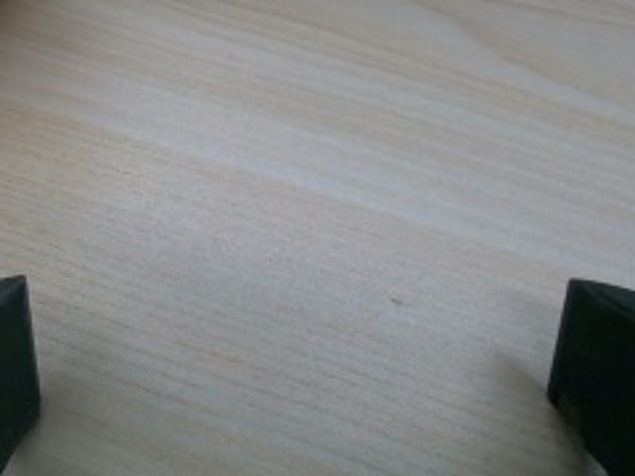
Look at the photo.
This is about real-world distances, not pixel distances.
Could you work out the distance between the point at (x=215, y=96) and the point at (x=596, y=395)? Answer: Around 0.095 metres.
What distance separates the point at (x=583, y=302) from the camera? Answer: It's about 0.085 metres away.
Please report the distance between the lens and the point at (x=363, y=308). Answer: That's 0.108 metres.
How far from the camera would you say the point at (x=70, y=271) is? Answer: 0.105 metres.
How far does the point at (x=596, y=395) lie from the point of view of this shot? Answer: Somewhere near 0.083 metres.
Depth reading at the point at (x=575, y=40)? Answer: Approximately 0.151 metres.
